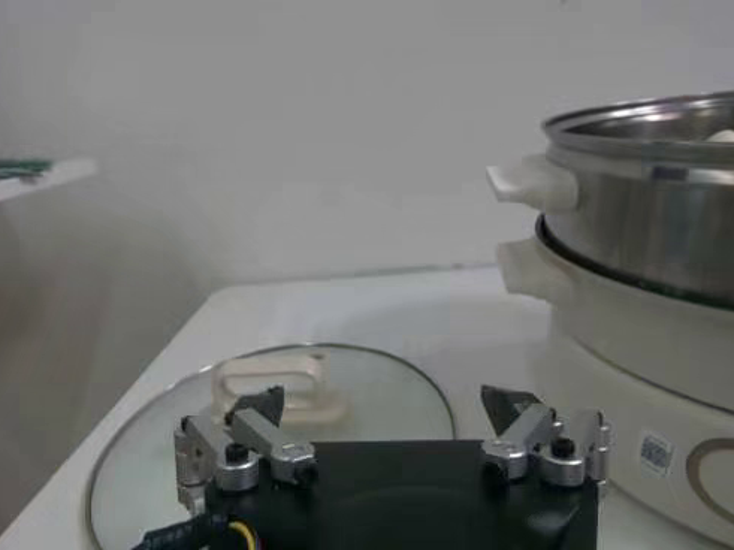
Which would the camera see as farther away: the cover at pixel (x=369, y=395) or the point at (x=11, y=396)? point at (x=11, y=396)
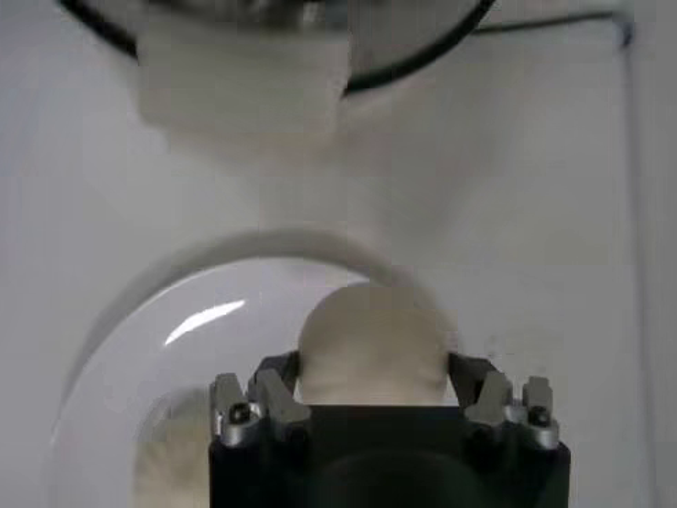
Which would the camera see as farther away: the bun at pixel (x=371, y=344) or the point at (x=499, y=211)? point at (x=499, y=211)
